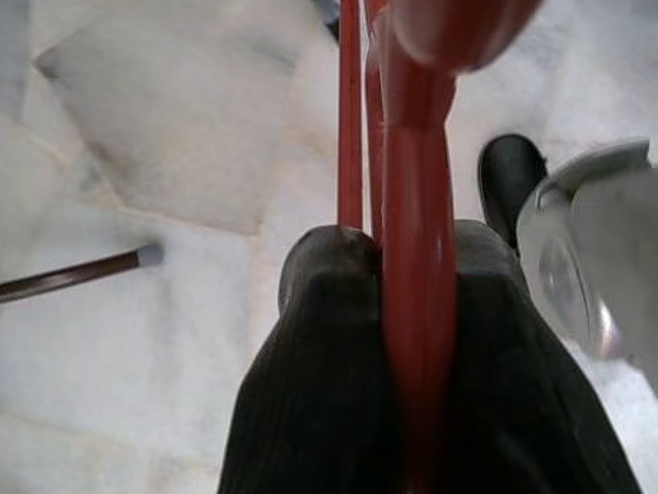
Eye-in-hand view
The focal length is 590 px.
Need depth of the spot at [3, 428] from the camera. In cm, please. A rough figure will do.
78

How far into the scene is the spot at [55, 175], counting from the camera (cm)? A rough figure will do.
71

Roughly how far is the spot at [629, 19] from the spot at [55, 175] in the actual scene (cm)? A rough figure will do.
67

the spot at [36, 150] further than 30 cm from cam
yes

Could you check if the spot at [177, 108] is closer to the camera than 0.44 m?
no

